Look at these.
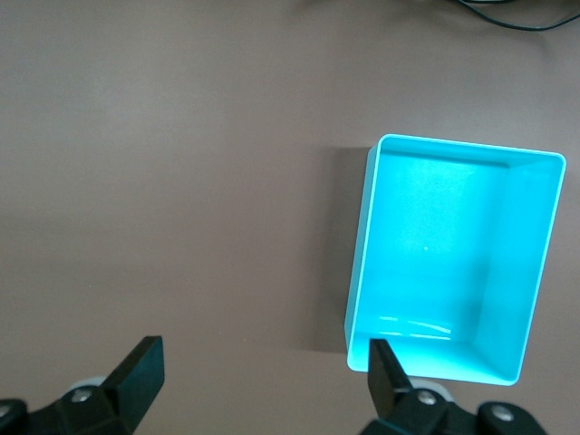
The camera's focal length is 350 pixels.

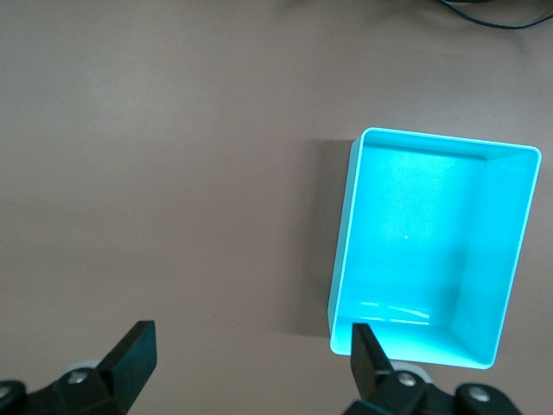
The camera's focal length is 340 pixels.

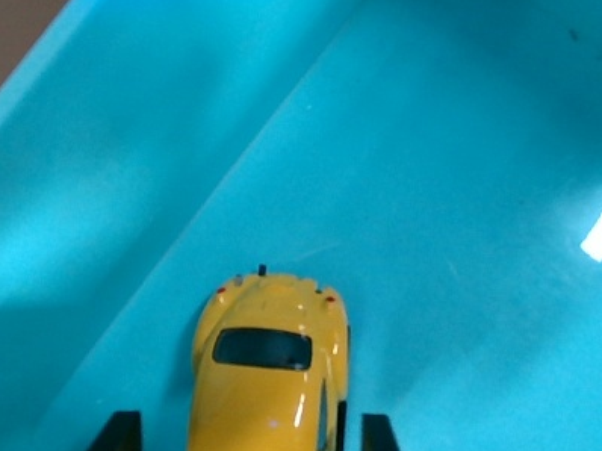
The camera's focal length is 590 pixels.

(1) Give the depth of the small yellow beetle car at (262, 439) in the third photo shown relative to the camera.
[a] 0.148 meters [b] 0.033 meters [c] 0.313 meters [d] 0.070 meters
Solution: a
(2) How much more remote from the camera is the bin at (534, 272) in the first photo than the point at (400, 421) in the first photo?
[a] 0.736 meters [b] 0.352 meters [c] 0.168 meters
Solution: b
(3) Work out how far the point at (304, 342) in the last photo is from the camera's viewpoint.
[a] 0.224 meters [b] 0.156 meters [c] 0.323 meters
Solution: b
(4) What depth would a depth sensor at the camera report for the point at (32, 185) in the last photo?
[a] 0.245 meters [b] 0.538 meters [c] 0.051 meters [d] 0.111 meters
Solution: d
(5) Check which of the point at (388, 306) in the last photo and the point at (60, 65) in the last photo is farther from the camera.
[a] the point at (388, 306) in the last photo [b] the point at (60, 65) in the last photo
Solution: a
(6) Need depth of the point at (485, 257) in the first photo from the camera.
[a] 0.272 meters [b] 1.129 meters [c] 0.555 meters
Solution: c
